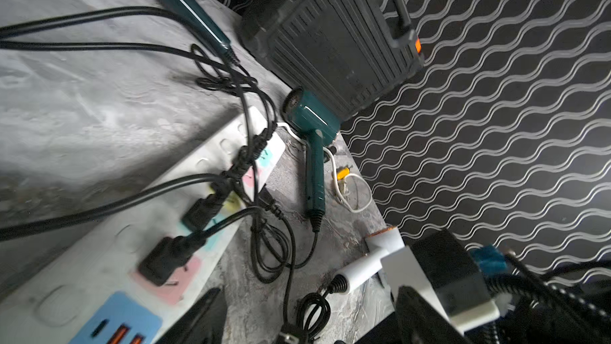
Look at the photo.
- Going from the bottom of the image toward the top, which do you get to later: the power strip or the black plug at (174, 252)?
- the black plug
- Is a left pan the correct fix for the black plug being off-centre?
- yes
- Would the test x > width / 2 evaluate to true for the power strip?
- no
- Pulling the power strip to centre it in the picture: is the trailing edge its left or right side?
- left
